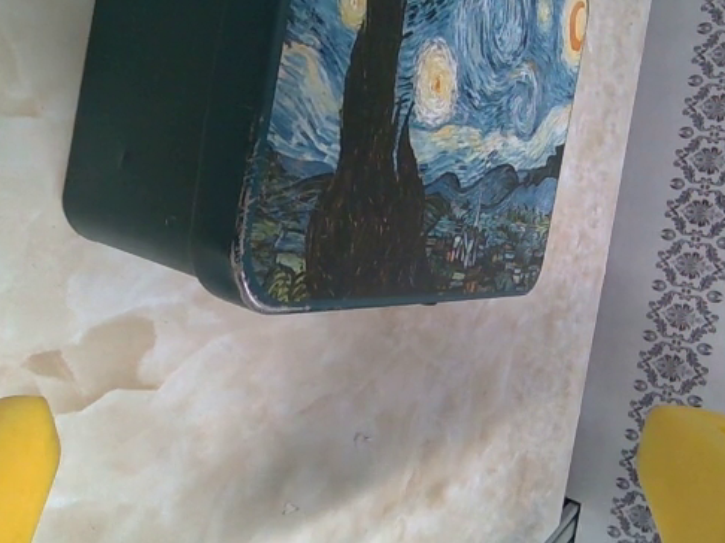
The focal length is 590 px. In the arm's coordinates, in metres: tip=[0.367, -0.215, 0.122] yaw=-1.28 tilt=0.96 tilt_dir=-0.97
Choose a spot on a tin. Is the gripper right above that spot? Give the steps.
Tin: at (428, 76)
Spot straight below the gripper: (27, 297)
Gap right in the image: about 0.071 m
Gap up in the image: about 0.057 m
Image right, in the arm's axes = (cos(yaw), sin(yaw)) = (cos(-1.28), sin(-1.28)) = (0.287, -0.958)
Image up, in the arm's axes = (-sin(yaw), cos(yaw)) = (0.958, 0.287)
Move = gap right * image right + gap up * image up = 0.071 * (0.287, -0.958) + 0.057 * (0.958, 0.287) = (0.075, -0.052) m
New position = tip + move = (0.367, -0.215) + (0.075, -0.052) = (0.442, -0.267) m
Length of the move = sqrt(0.075^2 + (-0.052)^2) = 0.091 m
Lined up (within 0.02 m)? 0.091 >= 0.02, so no
